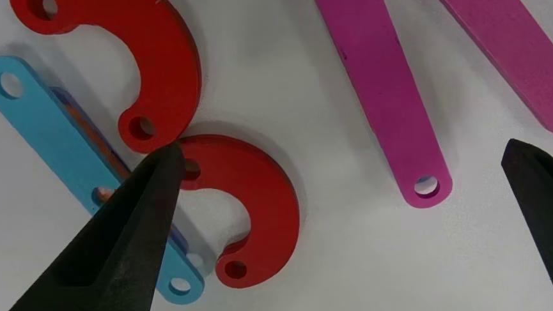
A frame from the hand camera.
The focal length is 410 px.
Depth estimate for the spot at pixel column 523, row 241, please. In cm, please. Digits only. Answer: 17.0
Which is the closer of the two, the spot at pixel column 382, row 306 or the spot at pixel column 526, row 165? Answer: spot at pixel column 526, row 165
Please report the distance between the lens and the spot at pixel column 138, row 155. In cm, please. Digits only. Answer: 17.3
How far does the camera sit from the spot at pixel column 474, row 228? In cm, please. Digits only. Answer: 17.0
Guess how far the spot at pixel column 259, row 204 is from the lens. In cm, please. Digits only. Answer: 16.8
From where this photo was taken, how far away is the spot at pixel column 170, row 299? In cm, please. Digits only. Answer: 18.6
